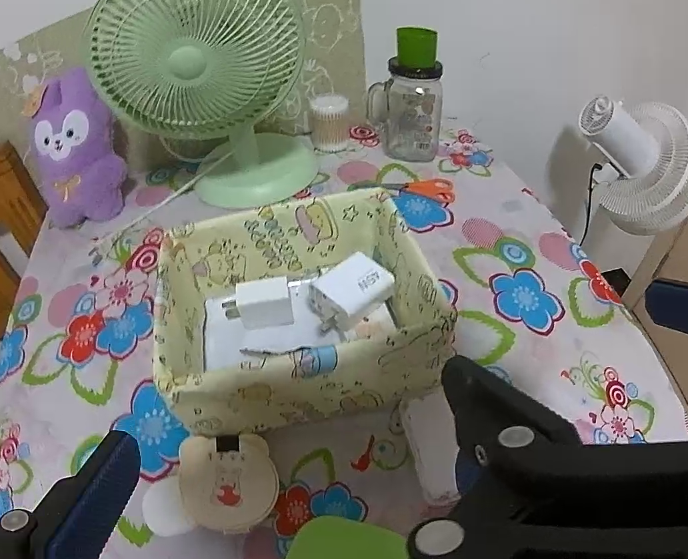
Operator: If I'm looking through this camera, how far away is pixel (405,96) (millimeters)? No need to be exact.
Robot: Around 497 mm
Operator: Which one is deeper in the image, pixel (323,301) or pixel (422,33)?
Robot: Pixel (422,33)
Operator: Of the two, pixel (137,61) and pixel (137,471), which is closest to the camera?
Robot: Pixel (137,471)
Operator: Not the pixel distance, the real one: how far is pixel (422,33) from pixel (594,145) (millimeters)? No need to be exact.
Robot: Around 418 mm
Operator: Can you measure pixel (405,96) to pixel (137,471) (millimeters)? No need to be exact.
Robot: Around 517 mm
Operator: Farther one, pixel (594,145) or pixel (398,453)?
Robot: Pixel (594,145)
Operator: Judging from the image, how far is pixel (398,453) from pixel (323,301) (millimeters)? No need to be exact.
Robot: Around 135 mm
